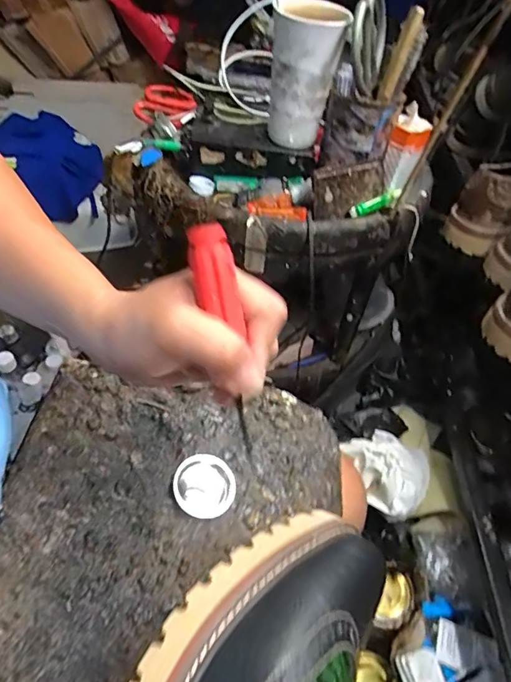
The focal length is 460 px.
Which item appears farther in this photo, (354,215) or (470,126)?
(470,126)

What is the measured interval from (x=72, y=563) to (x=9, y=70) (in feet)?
5.04

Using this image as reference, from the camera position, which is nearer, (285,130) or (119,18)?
(285,130)

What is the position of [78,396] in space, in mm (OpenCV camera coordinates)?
(-142, 44, 371)

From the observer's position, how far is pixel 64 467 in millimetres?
336

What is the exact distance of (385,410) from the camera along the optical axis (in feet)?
2.62

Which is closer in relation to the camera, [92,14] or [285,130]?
[285,130]

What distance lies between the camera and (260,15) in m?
1.12

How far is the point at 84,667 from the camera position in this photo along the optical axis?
0.27m

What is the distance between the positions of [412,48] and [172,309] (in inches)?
18.00

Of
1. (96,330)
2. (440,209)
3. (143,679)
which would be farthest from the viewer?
(440,209)

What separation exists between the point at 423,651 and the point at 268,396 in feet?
1.48

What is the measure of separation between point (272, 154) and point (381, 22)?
187 mm

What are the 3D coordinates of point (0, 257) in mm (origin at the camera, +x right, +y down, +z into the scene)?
(-168, -55, 304)

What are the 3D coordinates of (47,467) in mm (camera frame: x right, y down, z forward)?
(-151, 92, 334)

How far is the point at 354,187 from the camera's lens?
0.55 metres

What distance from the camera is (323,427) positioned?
43.1 cm

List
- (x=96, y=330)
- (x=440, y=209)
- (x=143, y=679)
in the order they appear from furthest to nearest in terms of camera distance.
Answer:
(x=440, y=209) > (x=96, y=330) > (x=143, y=679)

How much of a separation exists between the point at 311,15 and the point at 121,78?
1.12m

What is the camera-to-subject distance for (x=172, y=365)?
0.840 feet

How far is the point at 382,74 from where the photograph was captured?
0.55m

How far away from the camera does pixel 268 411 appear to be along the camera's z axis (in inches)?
16.35

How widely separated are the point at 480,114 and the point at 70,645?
91.2cm
